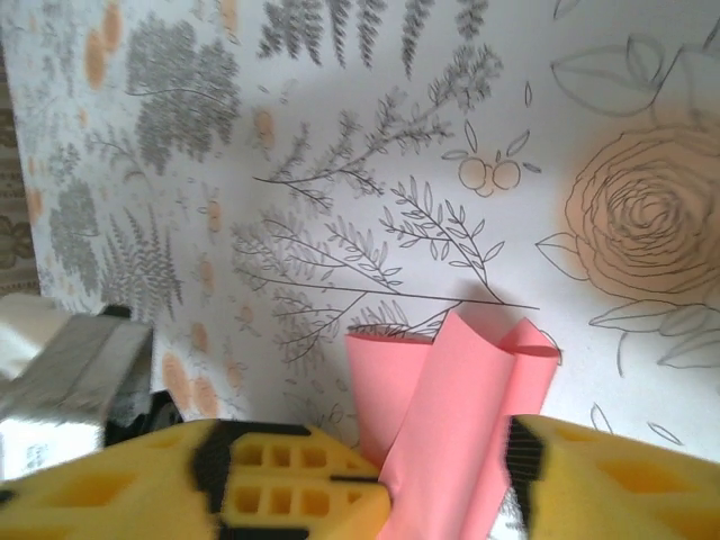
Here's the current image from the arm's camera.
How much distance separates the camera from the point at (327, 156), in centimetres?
I'd say 17.0 centimetres.
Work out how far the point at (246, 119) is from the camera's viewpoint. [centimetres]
Its depth is about 20.2 centimetres.
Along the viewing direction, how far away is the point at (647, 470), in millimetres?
Maybe 70 millimetres.
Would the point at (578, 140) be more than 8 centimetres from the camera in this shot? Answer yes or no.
Yes.
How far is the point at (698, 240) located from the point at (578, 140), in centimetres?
Somewhere around 3.6 centimetres.
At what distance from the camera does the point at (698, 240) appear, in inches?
Close to 3.8 inches.
